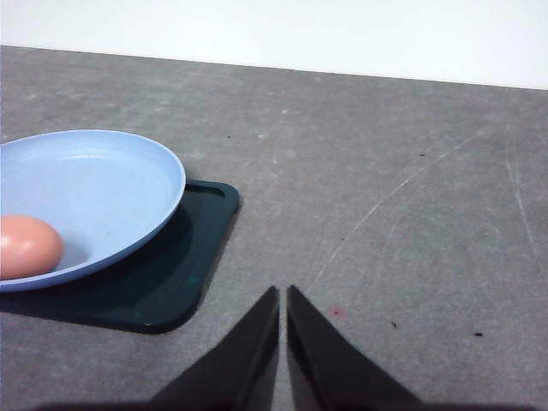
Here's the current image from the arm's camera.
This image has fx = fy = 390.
Prompt: I need the depth offset of the plate at 111,184 relative to the egg at 27,246, please. A rough figure will do. Tell me briefly.
Response: Roughly 11cm.

Prompt: Which of these two is further from the camera: the spot at 251,156, the spot at 104,269? Tell me briefly.
Response: The spot at 251,156 is the farther one.

Prompt: Under 20cm from the camera, the spot at 508,199? Yes or no?
Response: No

Prompt: Camera distance of the tray at 184,282? A rough figure will do. Tell me briefly.
Response: I'd estimate 26cm.

